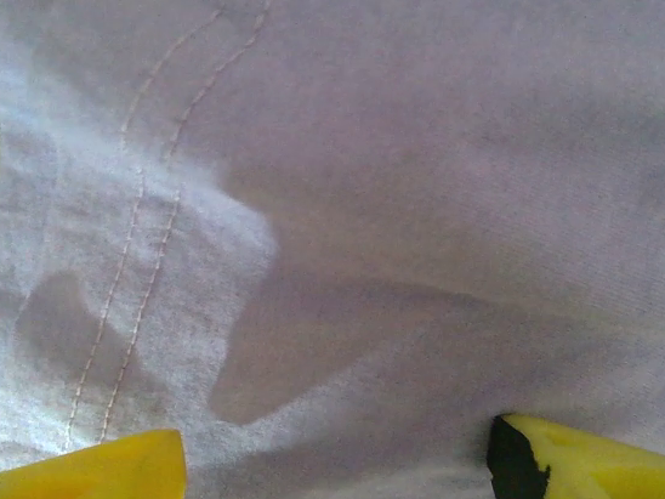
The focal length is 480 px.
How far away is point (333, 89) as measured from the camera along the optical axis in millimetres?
75

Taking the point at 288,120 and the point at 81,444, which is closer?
the point at 288,120

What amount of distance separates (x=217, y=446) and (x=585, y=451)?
0.225 feet

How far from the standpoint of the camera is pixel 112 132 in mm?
81

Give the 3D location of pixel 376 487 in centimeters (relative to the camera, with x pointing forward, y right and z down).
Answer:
(9.7, 0.9, 4.9)

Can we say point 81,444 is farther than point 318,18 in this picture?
Yes

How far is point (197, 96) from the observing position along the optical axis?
78 millimetres

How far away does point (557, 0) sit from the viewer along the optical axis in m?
0.07

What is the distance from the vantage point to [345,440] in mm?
94

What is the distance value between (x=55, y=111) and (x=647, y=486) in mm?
110

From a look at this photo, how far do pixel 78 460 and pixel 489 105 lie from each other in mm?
85

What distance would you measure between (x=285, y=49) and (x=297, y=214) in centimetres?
2.6

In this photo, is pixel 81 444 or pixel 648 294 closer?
pixel 648 294

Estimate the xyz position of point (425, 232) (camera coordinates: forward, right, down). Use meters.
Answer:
(0.080, 0.016, -0.003)

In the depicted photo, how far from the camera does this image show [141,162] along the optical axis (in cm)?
8.2

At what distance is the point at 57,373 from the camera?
0.10 meters

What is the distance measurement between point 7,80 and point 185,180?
0.03 m

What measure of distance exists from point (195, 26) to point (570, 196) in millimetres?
65

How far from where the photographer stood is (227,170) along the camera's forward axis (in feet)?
0.27

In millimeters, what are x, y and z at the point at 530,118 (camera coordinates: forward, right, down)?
(74, 30, -20)

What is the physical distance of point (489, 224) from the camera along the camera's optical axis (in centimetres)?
7.9
